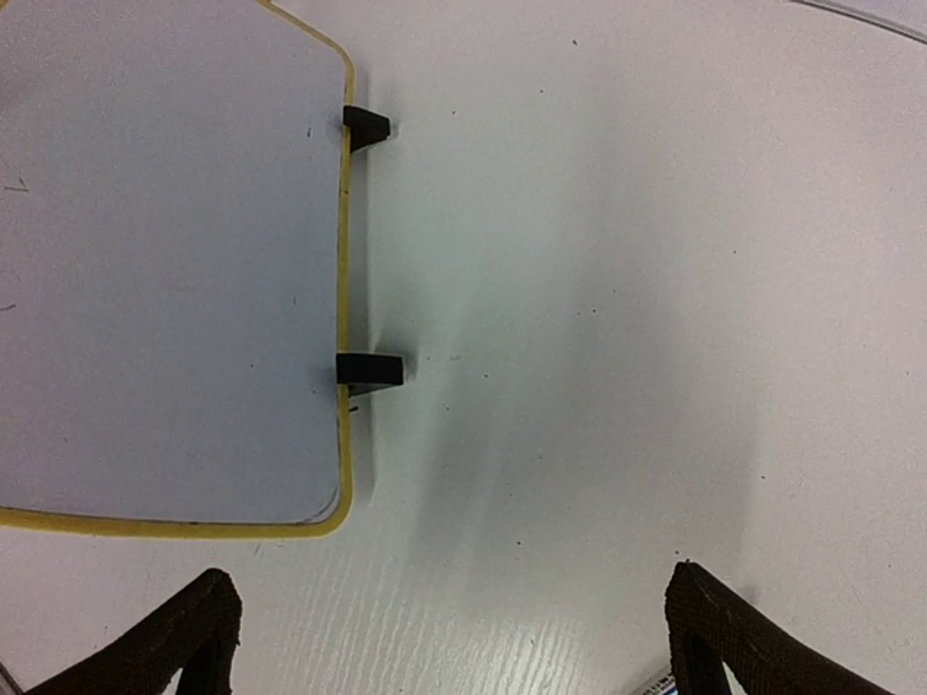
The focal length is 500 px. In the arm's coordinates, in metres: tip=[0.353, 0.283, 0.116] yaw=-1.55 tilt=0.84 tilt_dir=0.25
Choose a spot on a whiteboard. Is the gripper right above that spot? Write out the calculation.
Whiteboard: pixel (171, 138)
Spot straight below the gripper: (526, 556)
Gap right in the picture ~ -0.122 m
Gap up in the picture ~ 0.160 m
Picture right, in the arm's axes = (cos(yaw), sin(yaw)) = (cos(-1.55), sin(-1.55)) = (0.021, -1.000)
Picture up, in the arm's axes = (-sin(yaw), cos(yaw)) = (1.000, 0.021)
Move = gap right * picture right + gap up * picture up = -0.122 * (0.021, -1.000) + 0.160 * (1.000, 0.021) = (0.157, 0.125) m
Target = tip + move = (0.353, 0.283) + (0.157, 0.125) = (0.510, 0.408) m
Distance to move = sqrt(0.157**2 + 0.125**2) = 0.201 m
Lined up (within 0.02 m)? 0.201 >= 0.02, so no
